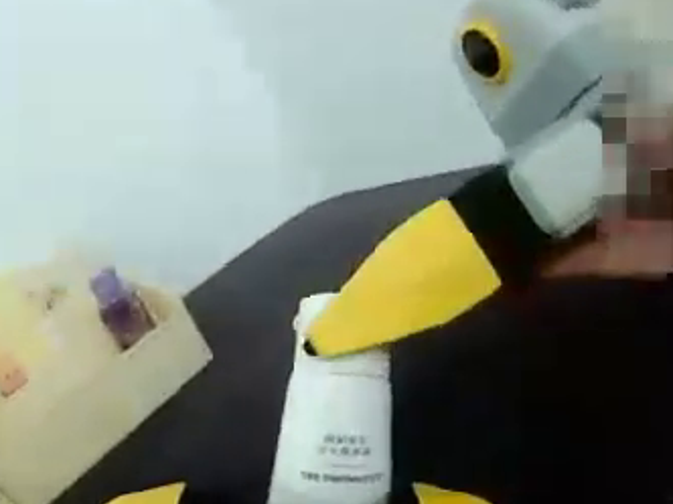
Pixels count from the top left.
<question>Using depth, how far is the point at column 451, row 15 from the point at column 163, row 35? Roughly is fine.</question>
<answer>~41 centimeters</answer>
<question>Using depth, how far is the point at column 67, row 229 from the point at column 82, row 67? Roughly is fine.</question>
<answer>~22 centimeters</answer>
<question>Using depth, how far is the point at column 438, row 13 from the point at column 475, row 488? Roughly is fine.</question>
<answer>~50 centimeters</answer>
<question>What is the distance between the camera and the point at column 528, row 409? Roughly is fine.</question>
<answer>~17 centimeters</answer>
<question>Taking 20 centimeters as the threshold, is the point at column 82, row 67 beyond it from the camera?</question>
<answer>yep</answer>
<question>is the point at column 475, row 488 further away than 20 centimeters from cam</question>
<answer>nope</answer>
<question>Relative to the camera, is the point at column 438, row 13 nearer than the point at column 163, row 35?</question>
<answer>yep</answer>
